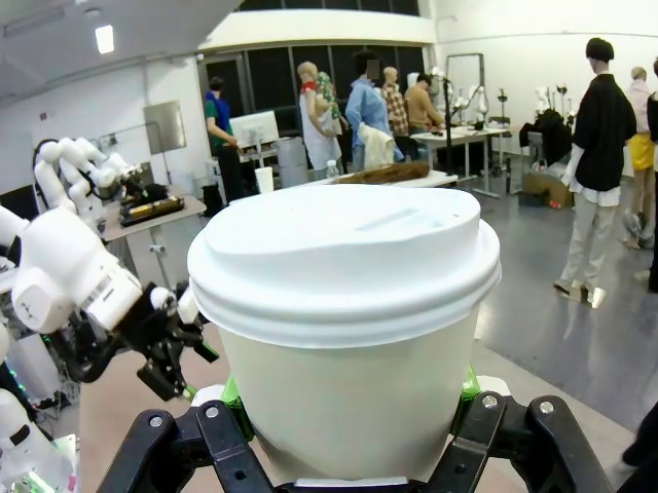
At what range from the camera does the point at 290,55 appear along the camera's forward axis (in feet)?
20.258

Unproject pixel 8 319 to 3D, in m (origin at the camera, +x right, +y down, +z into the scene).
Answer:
(-1.951, 0.399, 1.640)

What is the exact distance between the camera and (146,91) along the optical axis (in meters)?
5.188

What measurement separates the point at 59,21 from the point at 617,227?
5.814 meters

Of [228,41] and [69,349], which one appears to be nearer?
[69,349]

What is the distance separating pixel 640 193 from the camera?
8.567 ft

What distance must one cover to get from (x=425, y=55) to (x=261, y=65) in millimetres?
3718

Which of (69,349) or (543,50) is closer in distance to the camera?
(69,349)

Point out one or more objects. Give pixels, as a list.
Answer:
- cup (344, 329)

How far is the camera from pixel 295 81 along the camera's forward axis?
20.968ft

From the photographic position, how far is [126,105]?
507.4 centimetres

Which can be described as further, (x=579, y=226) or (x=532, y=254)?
(x=532, y=254)

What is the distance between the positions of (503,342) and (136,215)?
7.434 feet

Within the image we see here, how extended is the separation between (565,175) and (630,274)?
123.0 cm

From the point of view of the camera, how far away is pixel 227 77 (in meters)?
5.750

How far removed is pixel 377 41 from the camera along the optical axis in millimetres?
6813

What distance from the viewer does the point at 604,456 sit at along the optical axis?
111.9 centimetres

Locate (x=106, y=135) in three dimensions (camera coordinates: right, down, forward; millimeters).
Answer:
(-3563, -1905, 5024)
